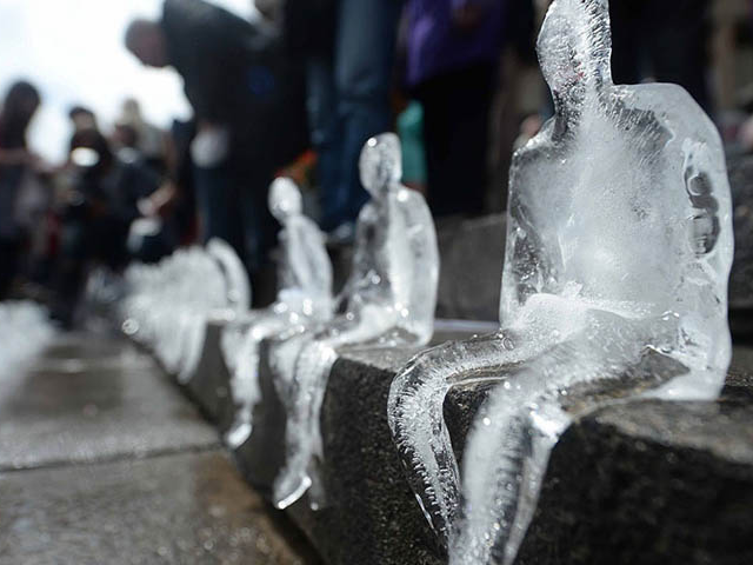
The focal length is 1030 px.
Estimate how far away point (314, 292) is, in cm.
105.1
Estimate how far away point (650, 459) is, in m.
0.47
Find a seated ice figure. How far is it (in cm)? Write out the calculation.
Location: (362, 310)
Endpoints: (278, 504), (398, 140)
Size in pixels = sqrt((398 - 278)**2 + (504 - 140)**2) = 383 px
Actual size ~ 31.0 cm
Distance from the camera = focal length * actual size / size in pixels = 1030 * 31.0 / 383 = 83.4 cm
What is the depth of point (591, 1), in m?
0.59
